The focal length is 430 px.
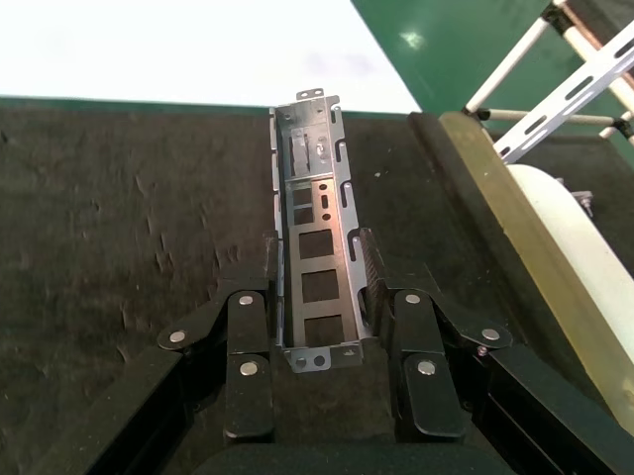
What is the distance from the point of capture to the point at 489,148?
1.020 ft

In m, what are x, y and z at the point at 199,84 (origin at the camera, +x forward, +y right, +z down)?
(0.461, -0.127, -0.166)

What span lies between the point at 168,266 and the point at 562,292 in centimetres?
22.4

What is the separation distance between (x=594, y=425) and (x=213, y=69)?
48.6 centimetres

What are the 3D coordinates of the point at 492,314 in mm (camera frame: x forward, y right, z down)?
(242, 97, 42)

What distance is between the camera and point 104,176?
193mm

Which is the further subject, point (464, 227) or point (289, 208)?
point (464, 227)

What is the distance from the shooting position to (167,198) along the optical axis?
0.658 feet

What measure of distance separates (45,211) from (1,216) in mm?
16

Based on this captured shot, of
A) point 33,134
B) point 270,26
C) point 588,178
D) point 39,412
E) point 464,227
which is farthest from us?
point 588,178

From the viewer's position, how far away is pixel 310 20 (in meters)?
0.588

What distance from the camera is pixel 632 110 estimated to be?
736 millimetres

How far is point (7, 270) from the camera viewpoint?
0.157m

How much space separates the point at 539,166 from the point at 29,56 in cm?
110.9

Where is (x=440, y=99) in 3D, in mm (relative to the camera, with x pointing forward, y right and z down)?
(1238, 346, -390)

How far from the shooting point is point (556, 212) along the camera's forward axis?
0.389m

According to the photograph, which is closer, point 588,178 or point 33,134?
point 33,134

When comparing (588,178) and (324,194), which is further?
(588,178)

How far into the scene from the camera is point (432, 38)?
1.323 metres

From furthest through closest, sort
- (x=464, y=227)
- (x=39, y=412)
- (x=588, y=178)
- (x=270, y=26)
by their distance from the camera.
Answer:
(x=588, y=178) > (x=270, y=26) > (x=464, y=227) > (x=39, y=412)

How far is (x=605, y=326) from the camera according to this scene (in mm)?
261

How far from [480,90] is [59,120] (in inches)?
39.02

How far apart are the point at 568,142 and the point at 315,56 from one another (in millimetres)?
965
